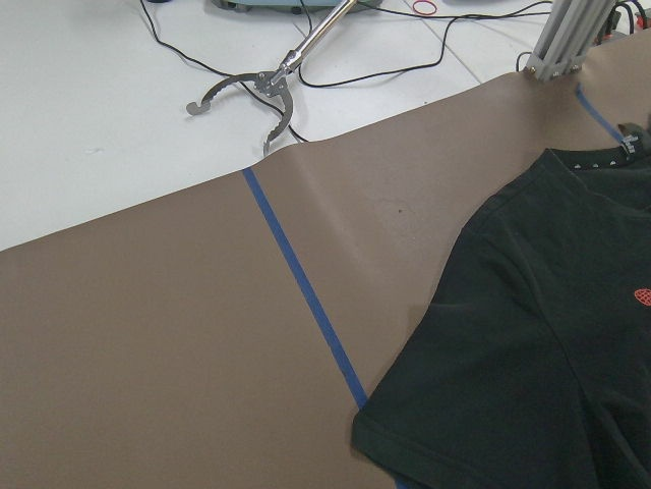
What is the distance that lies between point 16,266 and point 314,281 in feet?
0.893

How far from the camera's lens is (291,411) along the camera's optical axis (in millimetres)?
373

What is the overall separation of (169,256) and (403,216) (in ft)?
0.748

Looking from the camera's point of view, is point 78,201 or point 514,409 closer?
point 514,409

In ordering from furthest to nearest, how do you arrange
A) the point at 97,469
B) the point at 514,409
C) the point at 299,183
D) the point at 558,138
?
the point at 558,138 > the point at 299,183 > the point at 514,409 > the point at 97,469

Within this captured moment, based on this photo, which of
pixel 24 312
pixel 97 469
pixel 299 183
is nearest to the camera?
pixel 97 469

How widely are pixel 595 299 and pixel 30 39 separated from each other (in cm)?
86.8

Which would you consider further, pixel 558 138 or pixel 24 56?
pixel 24 56

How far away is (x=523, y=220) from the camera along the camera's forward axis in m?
0.457

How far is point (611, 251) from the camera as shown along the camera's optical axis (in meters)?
0.446

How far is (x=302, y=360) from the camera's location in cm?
39.4

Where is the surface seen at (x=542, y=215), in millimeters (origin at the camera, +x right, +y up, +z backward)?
(211, 31, -461)

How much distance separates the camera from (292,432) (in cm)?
36.5

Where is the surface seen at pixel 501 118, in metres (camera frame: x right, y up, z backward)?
(0.201, 0.147, -0.542)

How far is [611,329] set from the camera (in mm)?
406

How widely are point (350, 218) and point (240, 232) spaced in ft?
0.354

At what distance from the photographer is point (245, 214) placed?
46.6 cm

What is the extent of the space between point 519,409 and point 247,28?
0.693m

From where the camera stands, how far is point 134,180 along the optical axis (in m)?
0.609

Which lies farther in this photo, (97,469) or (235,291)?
(235,291)

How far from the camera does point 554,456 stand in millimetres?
356

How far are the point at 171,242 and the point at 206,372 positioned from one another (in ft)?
0.432

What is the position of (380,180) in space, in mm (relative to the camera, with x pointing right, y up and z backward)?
(57, 69, -492)
